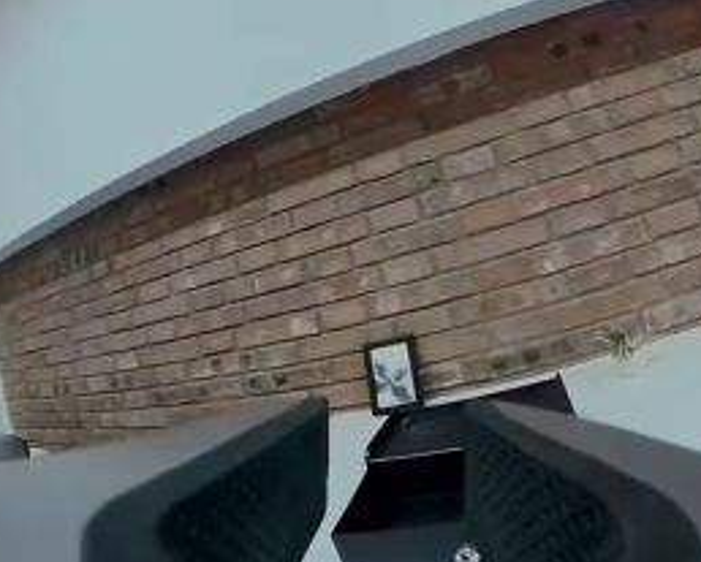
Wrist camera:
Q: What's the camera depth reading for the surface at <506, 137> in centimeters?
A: 74.4 centimetres.
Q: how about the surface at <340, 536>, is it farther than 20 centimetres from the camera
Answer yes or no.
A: Yes.
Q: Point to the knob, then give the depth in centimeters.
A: <463, 552>, 32.0 centimetres
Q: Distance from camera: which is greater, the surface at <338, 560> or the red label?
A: Not found.
